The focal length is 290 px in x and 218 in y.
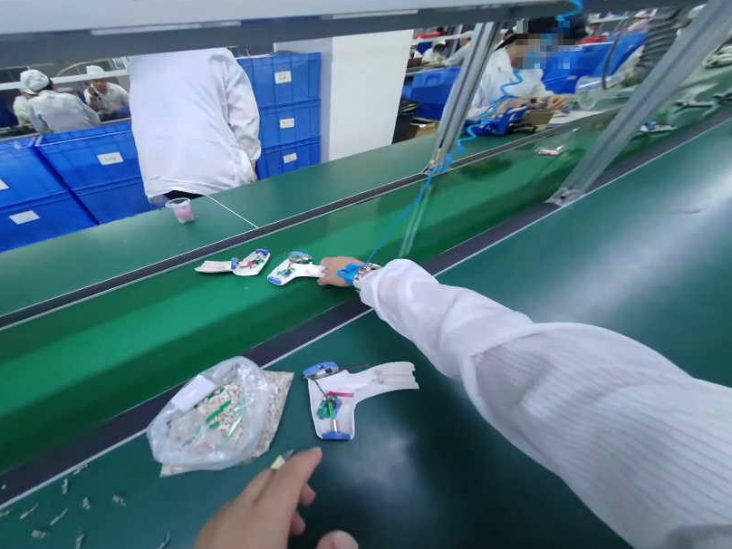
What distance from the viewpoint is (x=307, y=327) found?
17.88 inches

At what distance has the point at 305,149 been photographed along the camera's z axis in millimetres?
1890

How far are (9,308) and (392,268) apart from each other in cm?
70.7

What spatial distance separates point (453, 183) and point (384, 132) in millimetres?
898

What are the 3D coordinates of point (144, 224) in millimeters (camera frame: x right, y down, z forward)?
(-624, -187, 664)

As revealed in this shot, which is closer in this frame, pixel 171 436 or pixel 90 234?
pixel 171 436

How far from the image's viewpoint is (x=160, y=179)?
0.858 m

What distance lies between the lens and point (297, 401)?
14.87 inches

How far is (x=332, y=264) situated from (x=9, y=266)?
822 mm

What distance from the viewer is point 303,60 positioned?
1418 mm

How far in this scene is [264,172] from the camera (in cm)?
184.3

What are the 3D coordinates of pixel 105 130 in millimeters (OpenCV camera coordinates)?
(-1420, -1078, 1160)

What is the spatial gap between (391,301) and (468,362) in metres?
0.123

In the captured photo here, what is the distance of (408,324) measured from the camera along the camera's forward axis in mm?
352

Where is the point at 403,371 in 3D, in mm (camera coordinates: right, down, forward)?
(40, 162, 416)

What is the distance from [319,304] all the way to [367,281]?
0.451ft

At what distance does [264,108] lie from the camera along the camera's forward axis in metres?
1.447

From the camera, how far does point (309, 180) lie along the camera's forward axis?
1292 millimetres

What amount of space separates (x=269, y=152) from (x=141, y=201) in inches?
35.90
